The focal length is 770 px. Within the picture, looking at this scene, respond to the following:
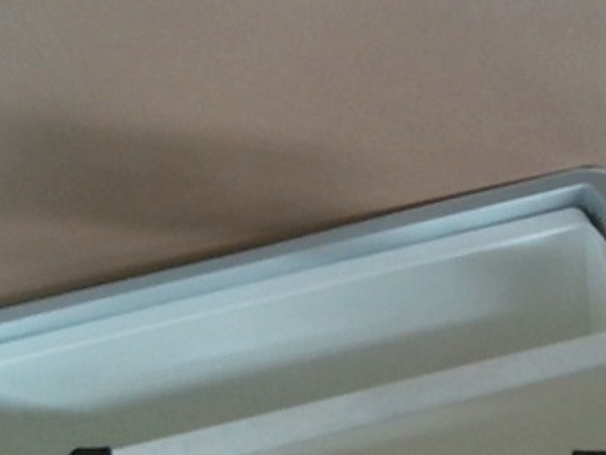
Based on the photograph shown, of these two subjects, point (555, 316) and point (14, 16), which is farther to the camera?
point (555, 316)

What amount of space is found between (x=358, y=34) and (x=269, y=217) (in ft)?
0.250

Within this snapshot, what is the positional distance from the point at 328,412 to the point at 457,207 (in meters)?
0.094

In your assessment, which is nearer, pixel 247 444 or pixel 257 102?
pixel 247 444

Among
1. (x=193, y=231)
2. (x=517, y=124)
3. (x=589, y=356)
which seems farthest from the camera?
(x=193, y=231)

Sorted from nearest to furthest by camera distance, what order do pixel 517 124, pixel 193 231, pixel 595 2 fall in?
1. pixel 595 2
2. pixel 517 124
3. pixel 193 231

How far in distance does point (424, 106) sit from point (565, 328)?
99mm

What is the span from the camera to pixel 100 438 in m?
0.304

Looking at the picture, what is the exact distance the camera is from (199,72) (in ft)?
0.842

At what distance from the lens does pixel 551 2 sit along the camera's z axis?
0.243 meters

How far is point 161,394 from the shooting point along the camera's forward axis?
0.975 feet

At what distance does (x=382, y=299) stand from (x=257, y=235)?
0.173ft

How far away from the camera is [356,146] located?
0.890 ft

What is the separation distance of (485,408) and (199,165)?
129 mm

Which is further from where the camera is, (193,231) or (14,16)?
(193,231)

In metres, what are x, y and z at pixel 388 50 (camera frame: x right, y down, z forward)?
(0.029, -0.059, 0.253)

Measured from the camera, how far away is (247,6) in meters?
0.245

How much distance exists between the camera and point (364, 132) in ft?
0.880

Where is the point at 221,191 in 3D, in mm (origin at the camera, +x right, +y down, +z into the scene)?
(-28, -13, 281)

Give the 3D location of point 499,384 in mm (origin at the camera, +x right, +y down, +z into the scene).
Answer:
(55, 44, 211)

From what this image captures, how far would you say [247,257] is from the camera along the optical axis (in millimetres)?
283

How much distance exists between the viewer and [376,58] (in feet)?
0.833

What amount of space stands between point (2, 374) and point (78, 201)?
0.066m
